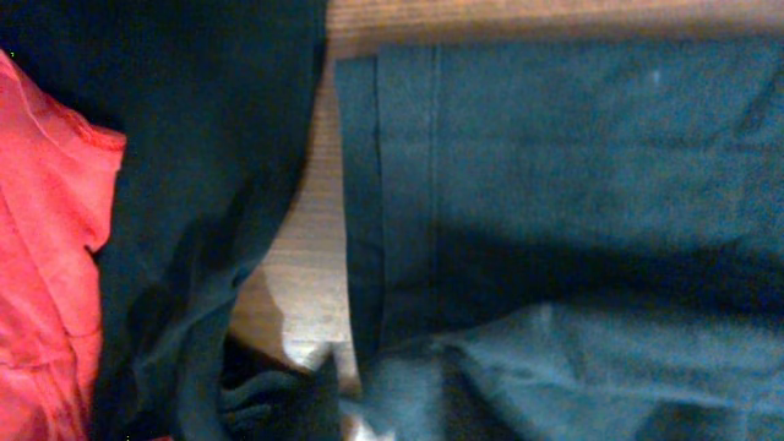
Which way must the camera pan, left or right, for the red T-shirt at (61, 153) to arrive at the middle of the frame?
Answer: Left.
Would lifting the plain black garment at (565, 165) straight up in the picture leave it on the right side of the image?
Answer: Yes.
